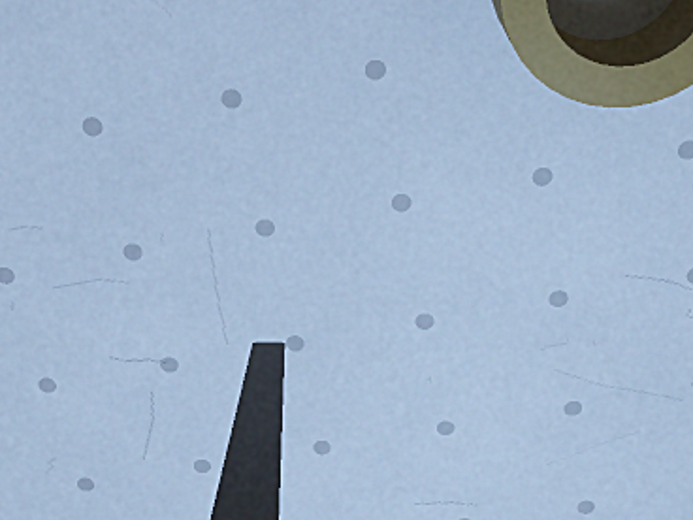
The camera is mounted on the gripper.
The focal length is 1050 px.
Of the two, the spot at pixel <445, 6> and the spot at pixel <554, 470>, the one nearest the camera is the spot at pixel <445, 6>.
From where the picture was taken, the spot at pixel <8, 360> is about 26 cm away.
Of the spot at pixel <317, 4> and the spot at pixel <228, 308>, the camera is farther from the spot at pixel <228, 308>.
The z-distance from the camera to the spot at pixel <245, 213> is 24 cm.
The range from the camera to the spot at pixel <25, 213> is 24 cm.
